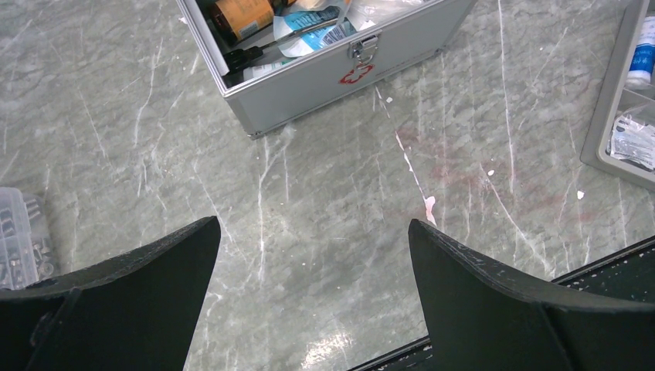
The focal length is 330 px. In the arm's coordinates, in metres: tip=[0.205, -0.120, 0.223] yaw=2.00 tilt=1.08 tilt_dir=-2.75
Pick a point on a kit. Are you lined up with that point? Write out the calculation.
Kit: pixel (292, 86)
Where the gripper would land if lowered straight down: (309, 241)
Offset right in the picture ≈ -0.018 m
Offset up in the picture ≈ 0.133 m
Picture right, in the arm's axes = (cos(yaw), sin(yaw)) = (cos(2.00), sin(2.00)) = (-0.416, 0.909)
Picture up, in the arm's axes = (-sin(yaw), cos(yaw)) = (-0.909, -0.416)
Move = offset right × picture right + offset up × picture up = -0.018 × (-0.416, 0.909) + 0.133 × (-0.909, -0.416) = (-0.113, -0.072) m
Goal = tip + move = (0.205, -0.120) + (-0.113, -0.072) = (0.092, -0.192) m
Length of the move = √((-0.113)² + (-0.072)²) = 0.134 m
Lined up (within 0.02 m)? 0.134 ≥ 0.02, so no
